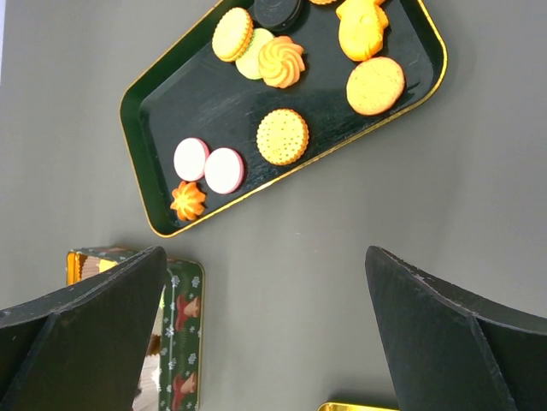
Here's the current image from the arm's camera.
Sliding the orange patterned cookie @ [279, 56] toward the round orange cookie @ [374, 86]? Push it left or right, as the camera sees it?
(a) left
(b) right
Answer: (b) right
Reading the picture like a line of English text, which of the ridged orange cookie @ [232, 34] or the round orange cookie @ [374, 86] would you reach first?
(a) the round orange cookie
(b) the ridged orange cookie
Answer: (b) the ridged orange cookie
